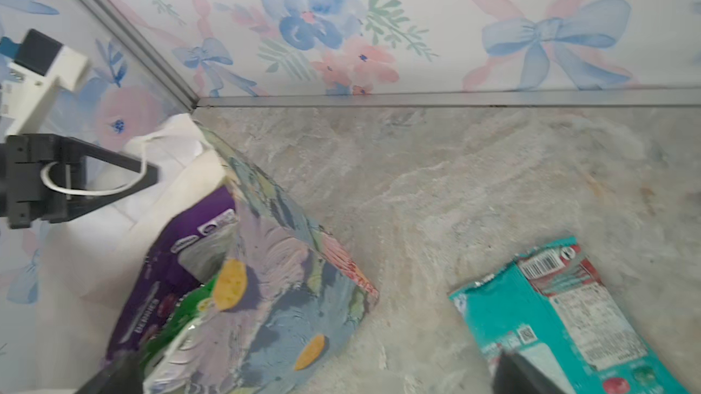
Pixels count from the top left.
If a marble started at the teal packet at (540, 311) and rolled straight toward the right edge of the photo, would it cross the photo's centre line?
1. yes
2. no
2. no
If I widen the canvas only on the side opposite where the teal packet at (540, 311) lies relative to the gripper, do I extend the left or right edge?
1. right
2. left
2. left
